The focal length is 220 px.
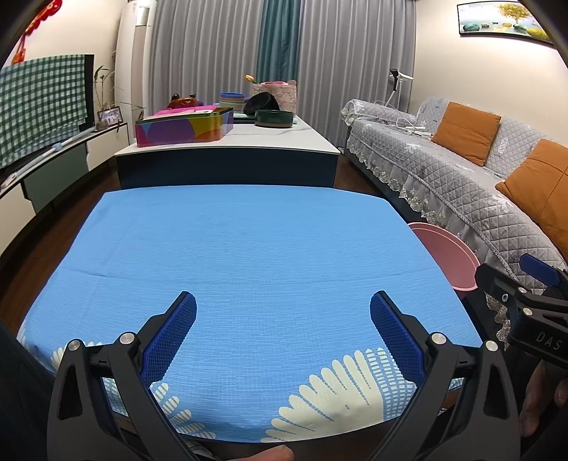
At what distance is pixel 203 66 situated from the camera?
1639 millimetres

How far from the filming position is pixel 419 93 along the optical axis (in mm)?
1669

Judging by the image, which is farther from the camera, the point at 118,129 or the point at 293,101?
the point at 118,129

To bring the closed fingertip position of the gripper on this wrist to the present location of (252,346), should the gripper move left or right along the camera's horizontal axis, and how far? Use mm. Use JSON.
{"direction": "left", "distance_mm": 33}

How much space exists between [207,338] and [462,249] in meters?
0.621

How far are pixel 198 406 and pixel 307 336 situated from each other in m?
0.138

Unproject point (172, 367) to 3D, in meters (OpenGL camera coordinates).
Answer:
(-0.113, -0.137, -0.168)

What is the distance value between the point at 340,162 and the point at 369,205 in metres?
1.496

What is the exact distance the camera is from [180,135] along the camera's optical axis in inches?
18.10

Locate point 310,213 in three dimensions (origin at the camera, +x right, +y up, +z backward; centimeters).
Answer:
(5.2, 3.5, -43.1)

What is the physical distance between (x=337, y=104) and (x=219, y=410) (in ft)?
8.075

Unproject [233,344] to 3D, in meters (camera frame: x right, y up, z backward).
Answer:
(-0.053, -0.118, -0.203)

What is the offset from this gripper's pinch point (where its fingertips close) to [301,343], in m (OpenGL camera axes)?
(0.019, -0.084, -0.081)

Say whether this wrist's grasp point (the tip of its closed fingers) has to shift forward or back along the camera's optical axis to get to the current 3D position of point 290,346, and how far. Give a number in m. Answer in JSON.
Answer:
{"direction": "forward", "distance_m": 0.076}

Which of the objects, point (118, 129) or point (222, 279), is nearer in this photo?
point (222, 279)

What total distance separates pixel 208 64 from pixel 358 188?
6.256 feet

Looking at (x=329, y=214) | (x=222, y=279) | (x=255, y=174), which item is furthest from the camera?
(x=255, y=174)

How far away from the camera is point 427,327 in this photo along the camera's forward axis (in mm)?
223

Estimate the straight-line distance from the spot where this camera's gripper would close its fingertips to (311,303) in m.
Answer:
0.142

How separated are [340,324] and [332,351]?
0.127 feet

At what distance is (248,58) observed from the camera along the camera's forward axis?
1650mm

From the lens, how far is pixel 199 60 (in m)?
1.589

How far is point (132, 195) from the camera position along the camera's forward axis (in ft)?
1.463

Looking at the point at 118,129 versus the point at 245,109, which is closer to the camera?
the point at 245,109

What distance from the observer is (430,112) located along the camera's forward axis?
4.619 ft

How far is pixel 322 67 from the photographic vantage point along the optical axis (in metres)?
1.751

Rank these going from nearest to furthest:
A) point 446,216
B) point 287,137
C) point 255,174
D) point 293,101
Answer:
1. point 255,174
2. point 287,137
3. point 446,216
4. point 293,101
